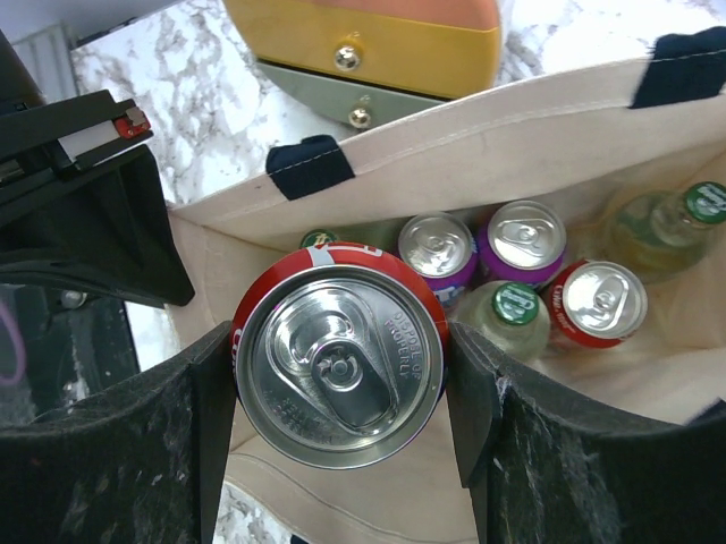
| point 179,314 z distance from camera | 0.23 m |
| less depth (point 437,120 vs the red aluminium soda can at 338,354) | The red aluminium soda can at 338,354 |
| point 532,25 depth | 0.49 m |
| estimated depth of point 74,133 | 0.15 m |
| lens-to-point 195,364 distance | 0.10 m |
